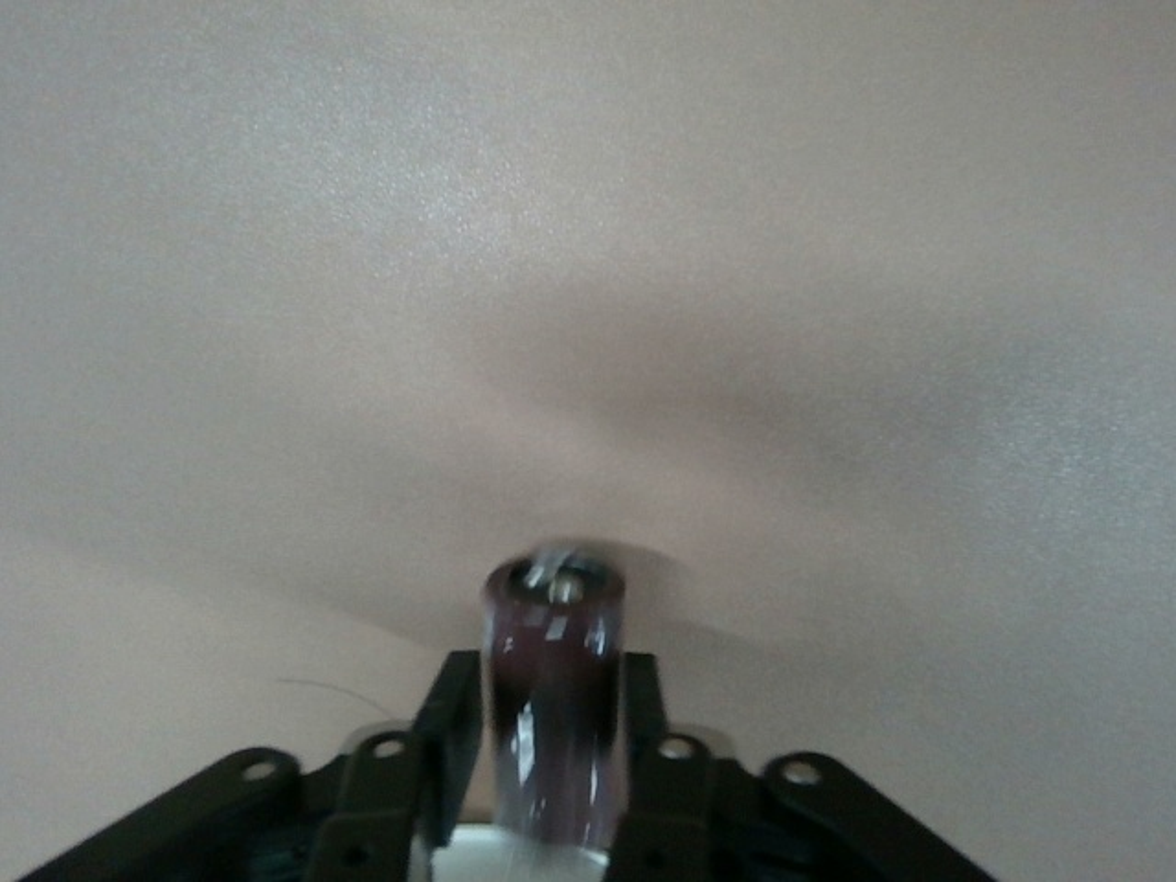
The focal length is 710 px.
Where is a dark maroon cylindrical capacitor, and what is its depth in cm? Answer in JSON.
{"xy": [554, 601], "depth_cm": 14.6}
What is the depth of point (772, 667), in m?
0.18
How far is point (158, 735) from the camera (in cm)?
20.1
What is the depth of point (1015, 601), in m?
0.17
